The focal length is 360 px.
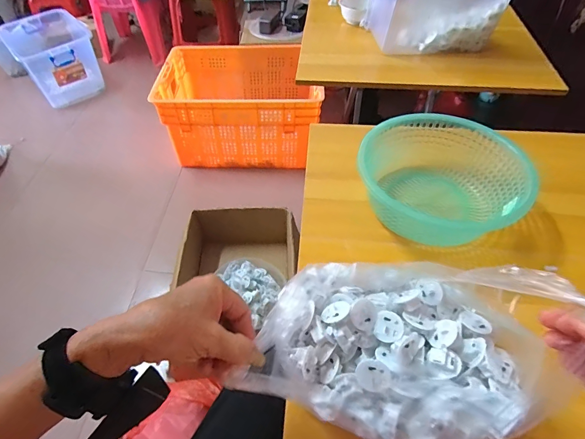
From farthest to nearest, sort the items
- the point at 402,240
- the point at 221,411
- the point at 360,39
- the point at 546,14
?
the point at 546,14, the point at 360,39, the point at 402,240, the point at 221,411

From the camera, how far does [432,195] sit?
2.069 ft

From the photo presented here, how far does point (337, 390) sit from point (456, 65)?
3.032 feet

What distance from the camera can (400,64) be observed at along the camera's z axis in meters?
0.99

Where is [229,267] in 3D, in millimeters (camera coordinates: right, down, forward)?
(-190, 142, 1059)

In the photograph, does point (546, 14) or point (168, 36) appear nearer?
point (546, 14)

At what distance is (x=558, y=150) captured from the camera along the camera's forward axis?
74.4 centimetres

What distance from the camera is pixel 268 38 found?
1492mm

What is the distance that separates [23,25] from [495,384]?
7.471 ft

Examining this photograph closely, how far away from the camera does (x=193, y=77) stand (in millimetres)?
1496

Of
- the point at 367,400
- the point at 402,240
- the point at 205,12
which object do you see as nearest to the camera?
the point at 367,400

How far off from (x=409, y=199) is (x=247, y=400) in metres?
0.41

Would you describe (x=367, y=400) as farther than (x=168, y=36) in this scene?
No

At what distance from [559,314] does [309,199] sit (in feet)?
1.30

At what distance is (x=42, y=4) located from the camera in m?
1.87

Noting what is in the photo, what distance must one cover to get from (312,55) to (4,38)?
5.326 feet

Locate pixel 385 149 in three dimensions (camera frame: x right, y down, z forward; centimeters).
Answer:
(16.0, -12.3, 64.8)

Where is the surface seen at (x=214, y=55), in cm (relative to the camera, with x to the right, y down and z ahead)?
(-31.2, -64.9, 140.0)

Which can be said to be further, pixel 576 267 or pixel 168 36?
pixel 168 36

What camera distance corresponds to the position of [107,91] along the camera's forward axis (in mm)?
1768

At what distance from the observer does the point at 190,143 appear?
1324 millimetres

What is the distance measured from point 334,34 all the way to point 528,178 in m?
0.76

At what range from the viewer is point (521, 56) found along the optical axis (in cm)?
92.8
